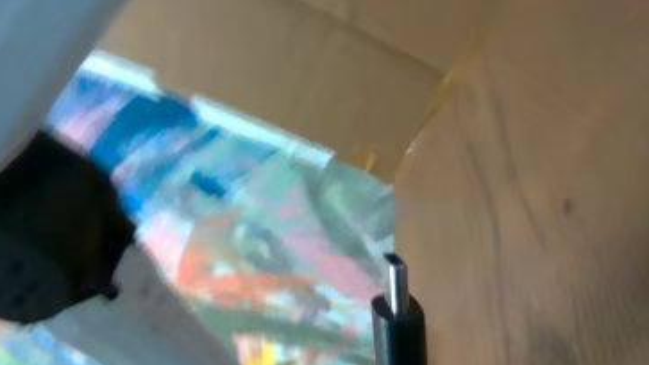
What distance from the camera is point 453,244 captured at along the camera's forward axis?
0.633 metres

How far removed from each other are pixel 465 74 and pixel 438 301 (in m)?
0.346

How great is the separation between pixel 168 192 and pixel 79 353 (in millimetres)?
747

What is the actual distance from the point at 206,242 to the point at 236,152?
0.223m

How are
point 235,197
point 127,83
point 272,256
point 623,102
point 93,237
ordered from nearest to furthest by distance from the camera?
point 93,237, point 623,102, point 127,83, point 235,197, point 272,256

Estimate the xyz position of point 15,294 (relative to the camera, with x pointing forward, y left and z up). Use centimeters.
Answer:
(30.2, 15.3, -5.6)

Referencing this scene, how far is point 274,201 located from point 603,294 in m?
0.753

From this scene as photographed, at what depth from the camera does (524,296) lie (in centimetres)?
46.2

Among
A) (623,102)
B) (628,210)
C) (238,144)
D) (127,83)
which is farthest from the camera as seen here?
(238,144)

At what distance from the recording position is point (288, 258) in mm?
1149

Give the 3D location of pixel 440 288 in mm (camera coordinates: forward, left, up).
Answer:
(618, -127, -116)

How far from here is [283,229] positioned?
110.9 centimetres

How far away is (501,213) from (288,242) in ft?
2.056

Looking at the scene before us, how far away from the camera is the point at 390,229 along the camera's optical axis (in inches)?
42.64

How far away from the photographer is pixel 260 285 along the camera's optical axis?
3.934ft

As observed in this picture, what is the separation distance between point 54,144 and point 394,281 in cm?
29.3

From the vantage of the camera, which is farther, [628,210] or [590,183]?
[590,183]

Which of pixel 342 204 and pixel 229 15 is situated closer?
pixel 229 15

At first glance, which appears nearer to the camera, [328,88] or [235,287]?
[328,88]

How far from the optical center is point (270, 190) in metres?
1.057

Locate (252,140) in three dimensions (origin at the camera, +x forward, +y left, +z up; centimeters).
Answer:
(99.2, 11.5, 6.8)

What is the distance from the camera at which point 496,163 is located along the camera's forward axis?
1.984ft

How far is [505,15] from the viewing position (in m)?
0.748
